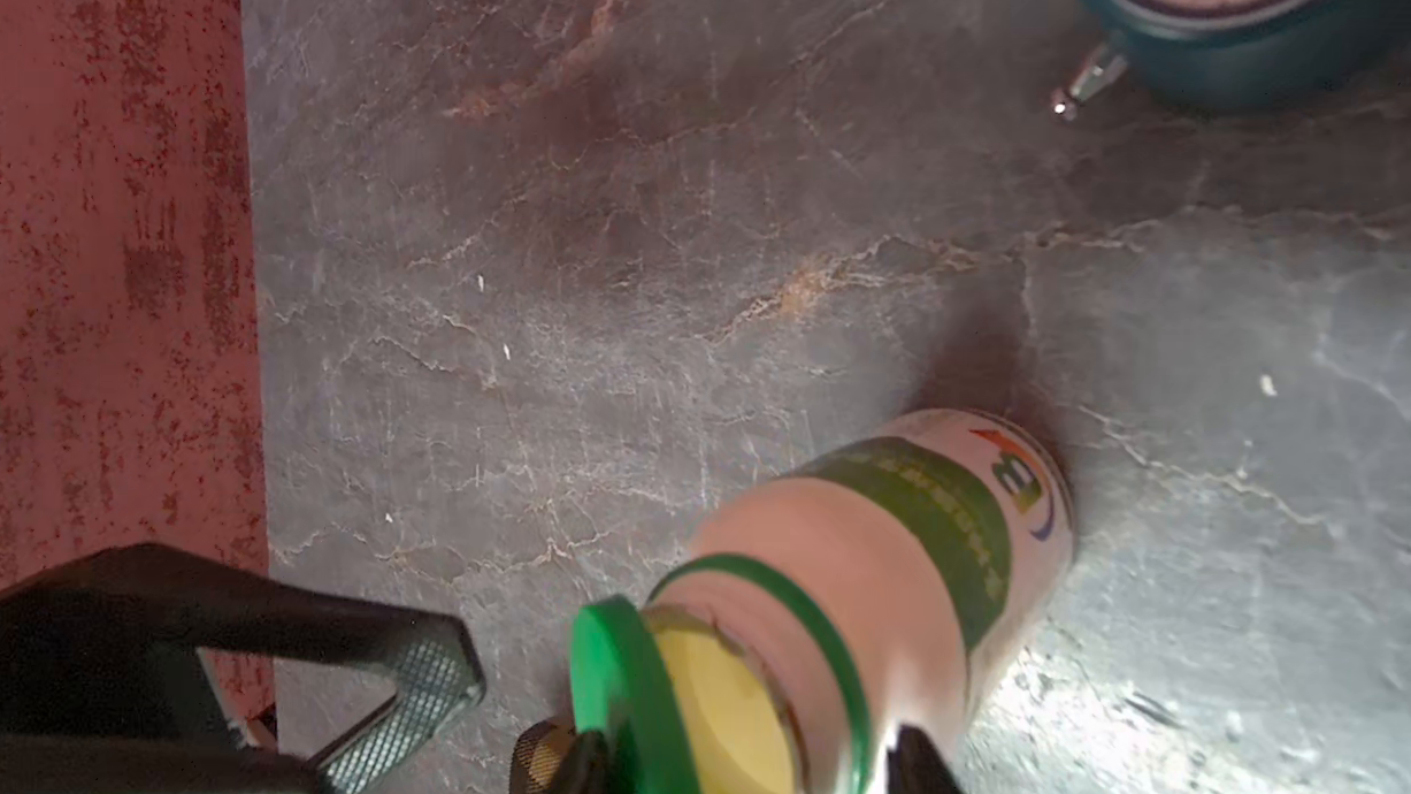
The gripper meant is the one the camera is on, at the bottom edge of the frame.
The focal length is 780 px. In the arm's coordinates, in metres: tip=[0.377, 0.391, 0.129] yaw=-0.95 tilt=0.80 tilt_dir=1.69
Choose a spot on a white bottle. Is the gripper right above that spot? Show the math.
White bottle: pixel (841, 618)
Where the gripper would land: (732, 781)
Error right in the image ≈ 0.002 m
Error up in the image ≈ 0.013 m
Image right, in the arm's axes = (cos(yaw), sin(yaw)) = (cos(-0.95), sin(-0.95)) = (0.582, -0.813)
Image up, in the arm's axes = (-sin(yaw), cos(yaw)) = (0.813, 0.582)
Move = error right * image right + error up * image up = 0.002 * (0.582, -0.813) + 0.013 * (0.813, 0.582) = (0.012, 0.006) m
Goal = tip + move = (0.377, 0.391) + (0.012, 0.006) = (0.389, 0.397) m
Distance to move = sqrt(0.012^2 + 0.006^2) = 0.013 m
Lined up (within 0.02 m)? 0.013 < 0.02, so yes
